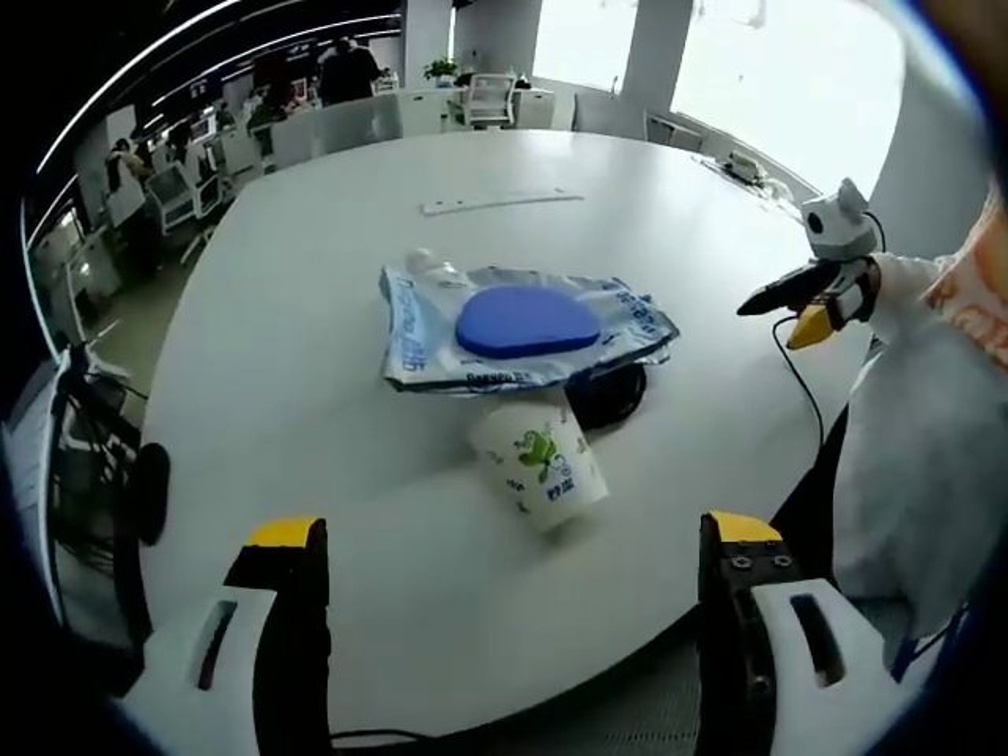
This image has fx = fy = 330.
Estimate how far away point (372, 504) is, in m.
0.212
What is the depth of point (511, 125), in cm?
263.6
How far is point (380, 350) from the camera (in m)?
0.297
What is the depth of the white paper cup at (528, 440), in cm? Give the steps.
True span ~ 8.1 cm
Edges: (506, 399), (569, 517)
Apparent span = sqrt((569 - 506)**2 + (517 - 399)**2) = 134 px
Depth = focal length * true span / apparent span = 330 * 8.1 / 134 = 19.9 cm
